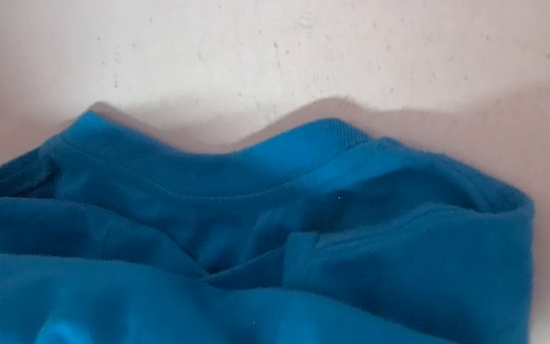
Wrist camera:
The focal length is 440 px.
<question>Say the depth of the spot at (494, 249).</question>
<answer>10.9cm</answer>
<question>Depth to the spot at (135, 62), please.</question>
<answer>20.7cm</answer>
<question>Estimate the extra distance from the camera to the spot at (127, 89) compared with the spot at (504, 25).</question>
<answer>10.0cm</answer>
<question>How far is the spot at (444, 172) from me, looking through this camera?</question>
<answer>12.0cm</answer>
